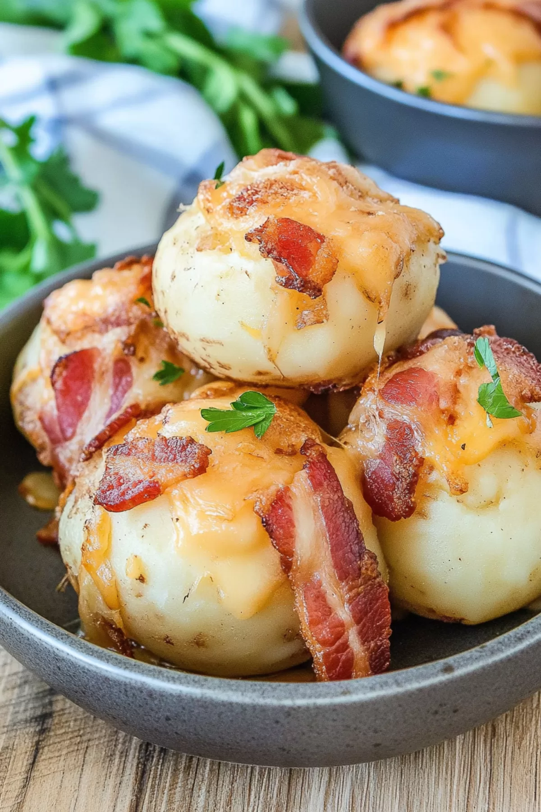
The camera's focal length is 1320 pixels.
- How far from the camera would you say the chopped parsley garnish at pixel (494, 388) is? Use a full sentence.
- Looking through the camera, the chopped parsley garnish at pixel (494, 388) is about 0.264 meters away.
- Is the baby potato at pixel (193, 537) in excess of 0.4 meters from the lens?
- No.
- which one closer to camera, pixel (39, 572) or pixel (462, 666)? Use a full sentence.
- Looking at pixel (39, 572) and pixel (462, 666), the camera sits closer to pixel (462, 666).
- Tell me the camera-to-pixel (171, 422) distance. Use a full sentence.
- Measured from the camera, pixel (171, 422) is 0.269 meters away.
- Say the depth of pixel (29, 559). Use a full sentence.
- The distance from the camera to pixel (29, 559) is 0.304 meters.
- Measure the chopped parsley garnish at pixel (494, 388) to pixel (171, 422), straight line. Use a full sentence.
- From the chopped parsley garnish at pixel (494, 388) to pixel (171, 422) it is 0.066 meters.
